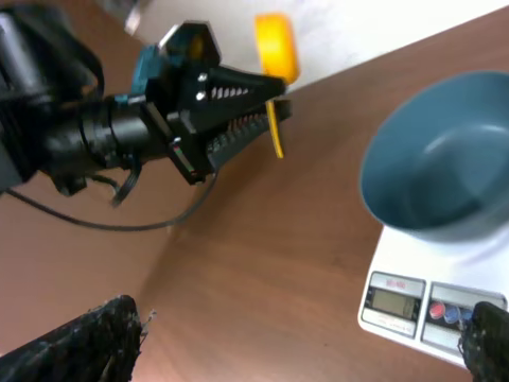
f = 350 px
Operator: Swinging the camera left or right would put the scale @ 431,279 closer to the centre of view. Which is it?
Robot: right
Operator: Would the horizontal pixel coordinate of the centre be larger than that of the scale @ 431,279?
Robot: no
